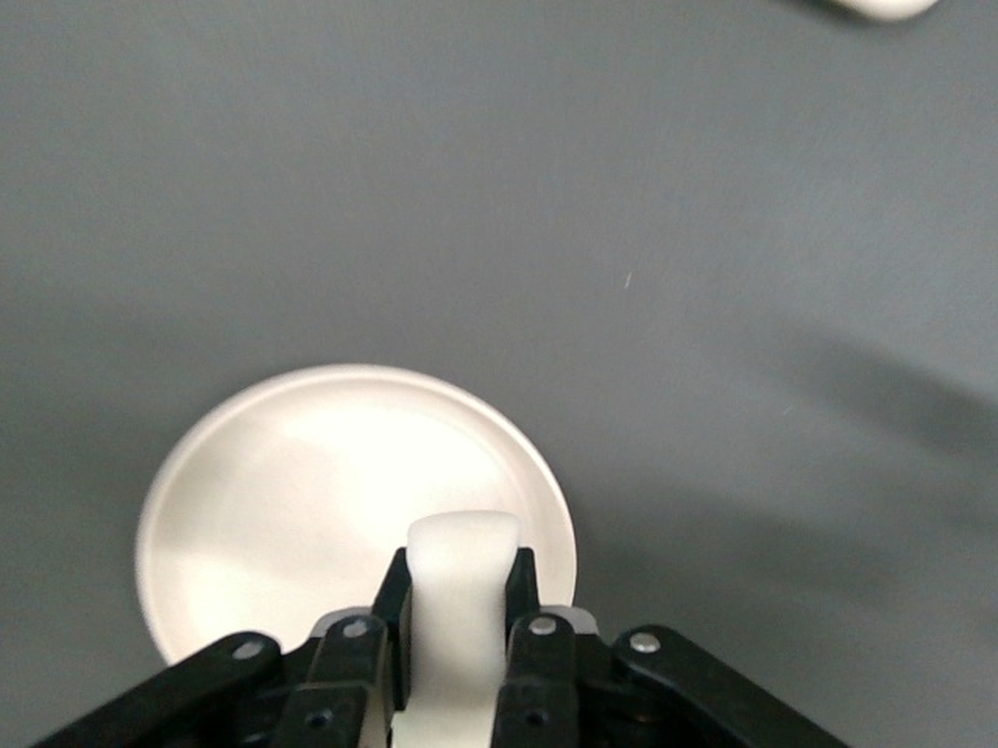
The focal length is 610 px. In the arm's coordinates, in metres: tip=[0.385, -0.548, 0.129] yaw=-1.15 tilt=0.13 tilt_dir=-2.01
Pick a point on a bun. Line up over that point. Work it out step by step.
Bun: at (459, 600)
Spot straight below the gripper: (465, 609)
Offset right in the picture ≈ -0.002 m
Offset up in the picture ≈ 0.018 m
Picture right, in the arm's axes = (cos(yaw), sin(yaw)) = (cos(-1.15), sin(-1.15)) = (0.408, -0.913)
Picture up, in the arm's axes = (-sin(yaw), cos(yaw)) = (0.913, 0.408)
Move = offset right * picture right + offset up * picture up = -0.002 * (0.408, -0.913) + 0.018 * (0.913, 0.408) = (0.016, 0.009) m
Target = tip + move = (0.385, -0.548) + (0.016, 0.009) = (0.401, -0.539) m
Distance to move = sqrt(0.016^2 + 0.009^2) = 0.018 m
Lined up before moving (within 0.02 m)? 0.018 < 0.02, so yes
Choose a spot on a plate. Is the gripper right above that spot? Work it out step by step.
Plate: at (297, 483)
Spot straight below the gripper: (465, 609)
Offset right in the picture ≈ -0.078 m
Offset up in the picture ≈ -0.009 m, ignoring height (the point only appears above the landing spot because of the viewpoint)
Picture right, in the arm's axes = (cos(yaw), sin(yaw)) = (cos(-1.15), sin(-1.15)) = (0.408, -0.913)
Picture up, in the arm's axes = (-sin(yaw), cos(yaw)) = (0.913, 0.408)
Move = offset right * picture right + offset up * picture up = -0.078 * (0.408, -0.913) + (-0.009) * (0.913, 0.408) = (-0.040, 0.068) m
Target = tip + move = (0.385, -0.548) + (-0.040, 0.068) = (0.345, -0.480) m
Distance to move = sqrt((-0.040)^2 + 0.068^2) = 0.079 m
Lined up (within 0.02 m)? 0.079 >= 0.02, so no
